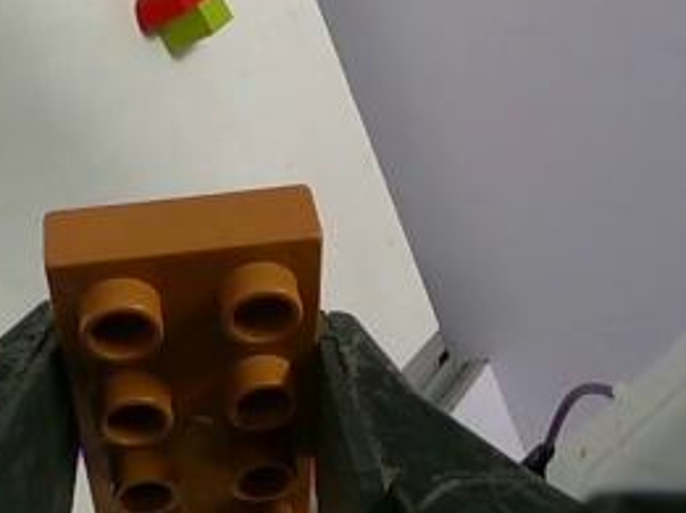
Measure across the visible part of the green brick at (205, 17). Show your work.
Real span ≈ 4.1 cm
Endpoints: (167, 43), (226, 4)
Span in the image = √((226 - 167)² + (43 - 4)²) = 71 px
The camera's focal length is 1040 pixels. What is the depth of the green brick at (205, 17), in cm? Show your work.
Depth = focal length × real span / span in the image = 1040 × 4.1 / 71 = 60.1 cm
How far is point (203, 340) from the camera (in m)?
0.12
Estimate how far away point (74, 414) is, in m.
0.14
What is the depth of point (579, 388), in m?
0.84
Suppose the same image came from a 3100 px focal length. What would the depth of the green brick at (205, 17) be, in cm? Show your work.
Depth = focal length × real span / span in the image = 3100 × 4.1 / 71 = 179.0 cm
